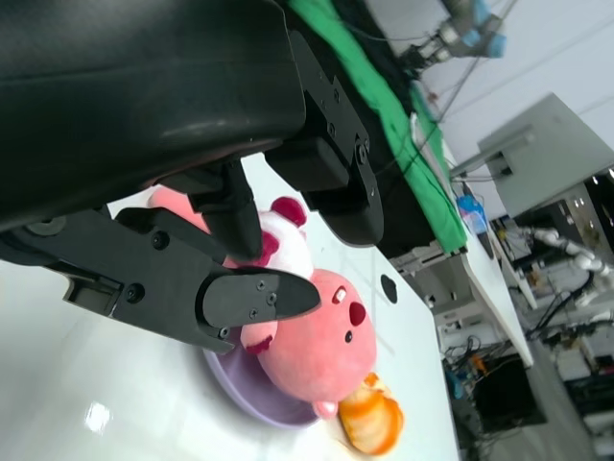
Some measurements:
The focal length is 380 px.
Straight-line distance, the spot at (365, 347) to the doll at (320, 336): 2.1 inches.
Of the spot at (82, 399) and the doll at (320, 336), the one with the larger depth is the doll at (320, 336).
The vector from the spot at (355, 19) to the plate at (240, 389) has a length of 40.5 inches.
From the look of it, the plate at (240, 389) is 12.6 inches from the camera.
From the camera's viewpoint, the closer of the spot at (283, 233) and the spot at (129, 378) is the spot at (129, 378).
distance from the spot at (129, 378) to the spot at (283, 233) is roughly 6.0 inches
The Euclidean distance from the spot at (475, 286) to the spot at (384, 362) measures 26.5 inches.
